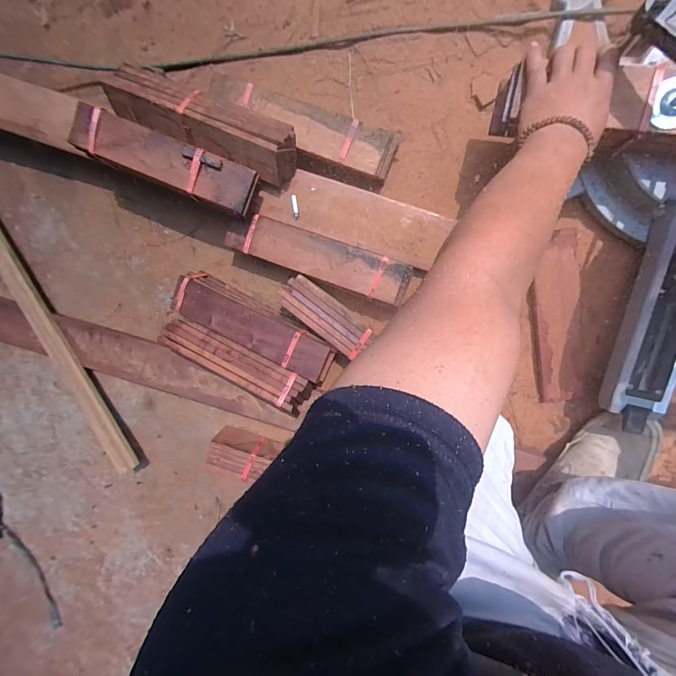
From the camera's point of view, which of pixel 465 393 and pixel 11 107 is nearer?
pixel 465 393

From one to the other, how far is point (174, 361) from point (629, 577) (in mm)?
745

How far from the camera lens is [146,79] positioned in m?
0.56

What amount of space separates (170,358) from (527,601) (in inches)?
26.36

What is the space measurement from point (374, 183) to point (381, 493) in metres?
0.55

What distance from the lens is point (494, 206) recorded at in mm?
263

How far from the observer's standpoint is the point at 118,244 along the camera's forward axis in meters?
0.78

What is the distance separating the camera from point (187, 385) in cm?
68.6

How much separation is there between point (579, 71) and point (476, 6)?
0.26 meters

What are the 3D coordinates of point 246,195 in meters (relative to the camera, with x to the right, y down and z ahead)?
(-0.140, -0.217, 0.534)

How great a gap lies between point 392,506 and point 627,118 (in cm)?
50.8

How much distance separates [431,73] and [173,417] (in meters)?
0.78

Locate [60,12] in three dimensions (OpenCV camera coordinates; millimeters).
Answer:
(-605, -708, 765)

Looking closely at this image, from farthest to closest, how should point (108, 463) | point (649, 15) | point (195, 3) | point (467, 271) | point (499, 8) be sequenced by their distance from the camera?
point (108, 463) > point (195, 3) > point (499, 8) > point (649, 15) > point (467, 271)

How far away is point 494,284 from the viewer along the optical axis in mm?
236

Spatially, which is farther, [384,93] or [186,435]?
[186,435]

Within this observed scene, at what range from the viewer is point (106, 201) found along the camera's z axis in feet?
2.50

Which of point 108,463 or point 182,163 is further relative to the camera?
point 108,463

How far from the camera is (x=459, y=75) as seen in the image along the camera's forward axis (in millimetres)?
547

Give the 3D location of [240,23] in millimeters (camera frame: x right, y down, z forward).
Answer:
(-174, -566, 631)

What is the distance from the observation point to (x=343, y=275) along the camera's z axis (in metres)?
0.56

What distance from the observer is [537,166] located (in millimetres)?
309

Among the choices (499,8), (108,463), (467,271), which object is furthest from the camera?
(108,463)
